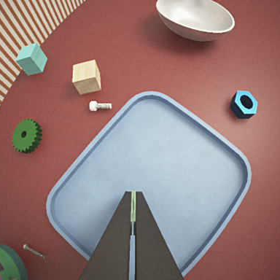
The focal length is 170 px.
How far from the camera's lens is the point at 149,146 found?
0.18 metres

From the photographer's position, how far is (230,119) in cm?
19.1

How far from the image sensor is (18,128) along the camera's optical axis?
18.2 centimetres

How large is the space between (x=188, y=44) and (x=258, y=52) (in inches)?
5.64

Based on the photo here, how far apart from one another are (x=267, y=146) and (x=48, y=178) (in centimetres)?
28.1

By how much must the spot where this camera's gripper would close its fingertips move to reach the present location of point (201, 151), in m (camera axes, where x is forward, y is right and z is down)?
(0.023, 0.074, -0.043)

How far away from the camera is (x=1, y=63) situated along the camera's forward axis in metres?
0.34

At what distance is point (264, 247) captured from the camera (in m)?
0.14

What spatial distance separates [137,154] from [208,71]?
155mm

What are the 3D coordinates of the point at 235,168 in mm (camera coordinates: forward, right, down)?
(170, 109, 33)

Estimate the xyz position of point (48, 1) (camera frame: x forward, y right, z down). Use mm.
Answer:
(381, -315, -485)

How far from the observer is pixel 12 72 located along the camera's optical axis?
0.40 metres

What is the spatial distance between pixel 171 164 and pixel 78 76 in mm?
146

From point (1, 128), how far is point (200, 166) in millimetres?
285

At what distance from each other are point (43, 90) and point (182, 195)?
0.763ft

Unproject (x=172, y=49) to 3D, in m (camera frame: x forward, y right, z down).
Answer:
(0.226, 0.050, -0.135)

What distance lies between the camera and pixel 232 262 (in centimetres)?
14.0

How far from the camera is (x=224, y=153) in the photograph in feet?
0.58

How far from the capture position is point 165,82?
0.21 meters
